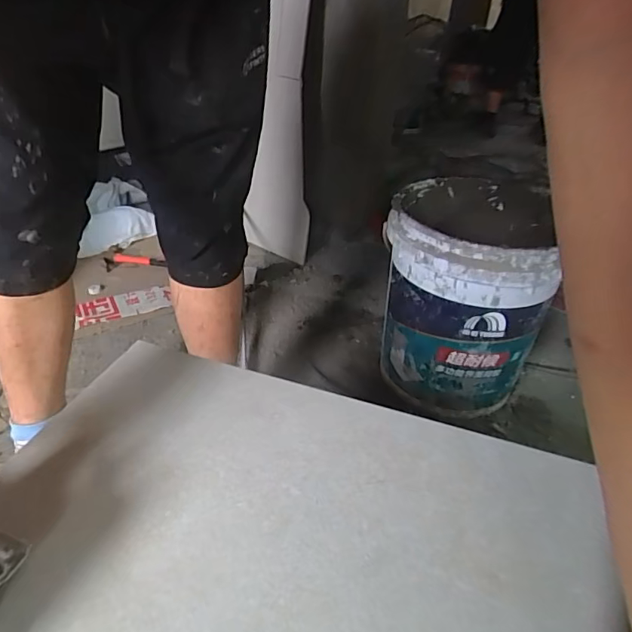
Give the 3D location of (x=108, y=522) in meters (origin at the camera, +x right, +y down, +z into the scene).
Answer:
(-0.147, 0.146, 0.336)

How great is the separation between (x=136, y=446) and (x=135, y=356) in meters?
0.123

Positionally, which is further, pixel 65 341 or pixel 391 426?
pixel 65 341

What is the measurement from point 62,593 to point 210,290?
0.427 m

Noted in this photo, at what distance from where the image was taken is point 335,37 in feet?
3.718

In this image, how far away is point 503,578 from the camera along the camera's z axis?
12.26 inches

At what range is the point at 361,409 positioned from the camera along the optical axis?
1.435ft

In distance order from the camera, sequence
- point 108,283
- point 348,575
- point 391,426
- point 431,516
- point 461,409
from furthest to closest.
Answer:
1. point 108,283
2. point 461,409
3. point 391,426
4. point 431,516
5. point 348,575

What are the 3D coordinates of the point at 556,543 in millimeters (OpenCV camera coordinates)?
(171, 161, 336)

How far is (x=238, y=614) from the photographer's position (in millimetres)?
291

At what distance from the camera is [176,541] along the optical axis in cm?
32.6

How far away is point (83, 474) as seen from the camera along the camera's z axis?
1.195 ft

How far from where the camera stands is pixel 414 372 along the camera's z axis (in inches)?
33.46

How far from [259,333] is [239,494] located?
725 millimetres

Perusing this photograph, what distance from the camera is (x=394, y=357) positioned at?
883mm

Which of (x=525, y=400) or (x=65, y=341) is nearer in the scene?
(x=65, y=341)

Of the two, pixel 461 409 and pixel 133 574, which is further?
pixel 461 409

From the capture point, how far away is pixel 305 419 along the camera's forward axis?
1.383 feet

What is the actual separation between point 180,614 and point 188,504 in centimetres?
7.5

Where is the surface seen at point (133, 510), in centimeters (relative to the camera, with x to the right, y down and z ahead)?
(-13.3, 14.1, 34.5)

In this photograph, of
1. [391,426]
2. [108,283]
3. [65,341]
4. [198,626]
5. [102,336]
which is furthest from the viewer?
[108,283]

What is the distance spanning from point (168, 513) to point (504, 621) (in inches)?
9.14

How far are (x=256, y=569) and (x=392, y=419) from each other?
174 millimetres
